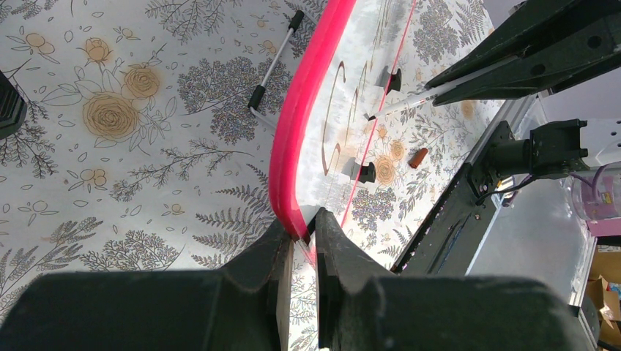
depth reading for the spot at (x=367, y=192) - 16.4 in
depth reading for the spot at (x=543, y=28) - 8.3 in
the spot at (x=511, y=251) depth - 24.6 in
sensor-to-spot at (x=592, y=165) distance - 18.4 in
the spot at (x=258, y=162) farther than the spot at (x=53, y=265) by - 4.0 in
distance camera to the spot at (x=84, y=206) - 9.6 in
